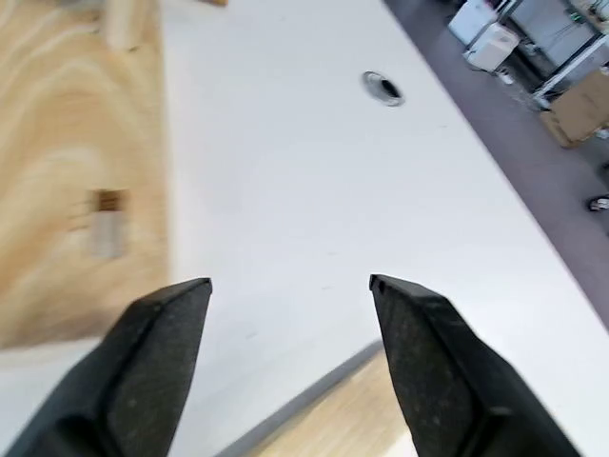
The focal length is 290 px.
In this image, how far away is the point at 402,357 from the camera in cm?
7.9

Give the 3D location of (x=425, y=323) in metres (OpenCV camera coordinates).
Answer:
(0.029, 0.017, 0.067)

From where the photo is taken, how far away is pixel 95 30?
18.4 cm

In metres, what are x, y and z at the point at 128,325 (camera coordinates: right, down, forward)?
(-0.039, 0.017, 0.065)

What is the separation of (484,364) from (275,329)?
0.123m

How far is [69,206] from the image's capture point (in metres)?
0.132

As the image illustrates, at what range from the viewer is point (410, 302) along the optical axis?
0.075 metres

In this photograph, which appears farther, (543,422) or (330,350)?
(330,350)

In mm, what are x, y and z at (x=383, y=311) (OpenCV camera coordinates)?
(27, 20, 93)

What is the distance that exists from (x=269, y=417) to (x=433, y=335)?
0.114 metres

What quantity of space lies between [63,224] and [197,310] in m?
0.087

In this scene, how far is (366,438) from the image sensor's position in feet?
0.467

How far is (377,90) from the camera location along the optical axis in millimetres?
319

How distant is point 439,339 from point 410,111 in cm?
32.9

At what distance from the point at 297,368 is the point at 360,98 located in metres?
0.272

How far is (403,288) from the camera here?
83 mm

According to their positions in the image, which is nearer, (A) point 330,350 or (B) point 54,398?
(B) point 54,398

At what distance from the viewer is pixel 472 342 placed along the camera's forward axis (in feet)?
0.199

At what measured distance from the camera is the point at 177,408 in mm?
76
